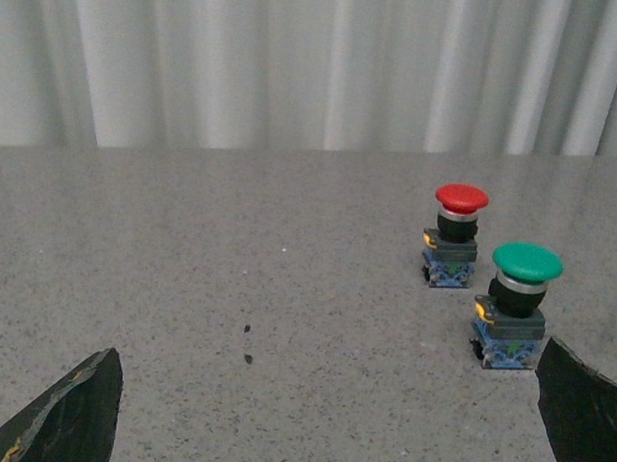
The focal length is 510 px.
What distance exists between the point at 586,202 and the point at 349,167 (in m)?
0.277

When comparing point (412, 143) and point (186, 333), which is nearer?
point (186, 333)

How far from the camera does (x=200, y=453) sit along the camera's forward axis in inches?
9.99

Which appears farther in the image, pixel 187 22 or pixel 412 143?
pixel 412 143

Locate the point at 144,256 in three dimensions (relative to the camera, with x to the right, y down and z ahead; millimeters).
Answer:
(-145, 23, 437)

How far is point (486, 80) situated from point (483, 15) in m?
0.086

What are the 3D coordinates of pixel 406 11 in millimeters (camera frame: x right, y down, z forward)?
(125, -281, 668)

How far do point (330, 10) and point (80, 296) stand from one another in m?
0.470

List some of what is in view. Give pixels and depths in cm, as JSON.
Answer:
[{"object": "red-capped button", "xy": [455, 235], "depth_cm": 39.1}, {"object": "green-capped button", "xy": [516, 304], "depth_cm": 30.4}]

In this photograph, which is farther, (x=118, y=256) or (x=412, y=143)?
(x=412, y=143)

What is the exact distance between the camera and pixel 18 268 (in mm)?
412

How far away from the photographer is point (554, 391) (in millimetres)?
96

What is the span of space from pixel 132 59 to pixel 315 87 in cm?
24.9

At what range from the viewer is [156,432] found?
26.5 cm

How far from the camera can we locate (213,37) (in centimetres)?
64.7

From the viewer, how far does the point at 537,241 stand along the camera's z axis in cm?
49.3

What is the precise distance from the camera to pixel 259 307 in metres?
0.376

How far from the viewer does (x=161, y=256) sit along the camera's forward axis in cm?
43.8
